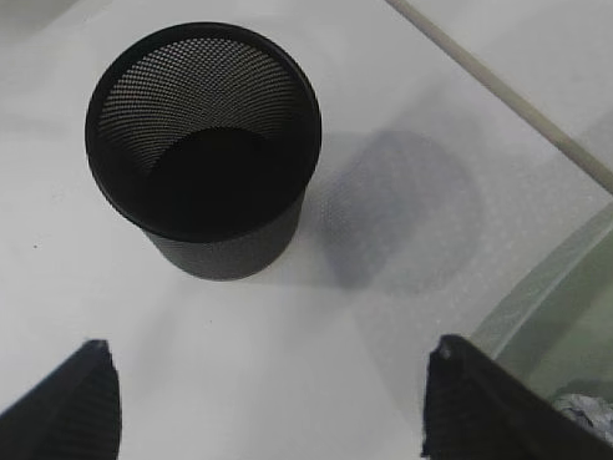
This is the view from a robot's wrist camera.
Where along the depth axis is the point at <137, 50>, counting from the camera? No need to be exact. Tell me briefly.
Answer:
Looks like 22 cm.
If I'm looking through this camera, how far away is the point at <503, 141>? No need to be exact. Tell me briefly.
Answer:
33 cm.
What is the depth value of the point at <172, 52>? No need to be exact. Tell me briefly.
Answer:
About 23 cm from the camera.
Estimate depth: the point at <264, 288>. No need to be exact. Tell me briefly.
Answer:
Close to 31 cm.
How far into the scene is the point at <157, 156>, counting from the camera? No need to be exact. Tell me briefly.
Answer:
Somewhere near 31 cm.
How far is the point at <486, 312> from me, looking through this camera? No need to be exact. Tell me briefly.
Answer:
About 31 cm.
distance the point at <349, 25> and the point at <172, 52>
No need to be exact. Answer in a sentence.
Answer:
My estimate is 14 cm.
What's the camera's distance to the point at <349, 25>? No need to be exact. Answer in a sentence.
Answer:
Its depth is about 34 cm.
